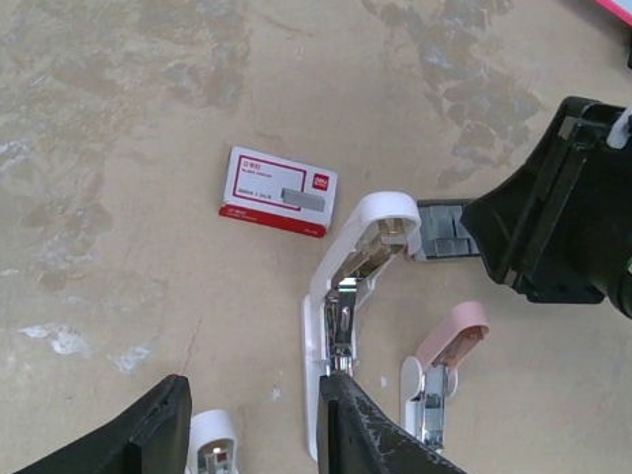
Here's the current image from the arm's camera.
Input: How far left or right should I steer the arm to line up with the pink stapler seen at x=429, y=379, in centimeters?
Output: right by 9.3
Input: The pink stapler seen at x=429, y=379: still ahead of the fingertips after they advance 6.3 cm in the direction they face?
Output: yes
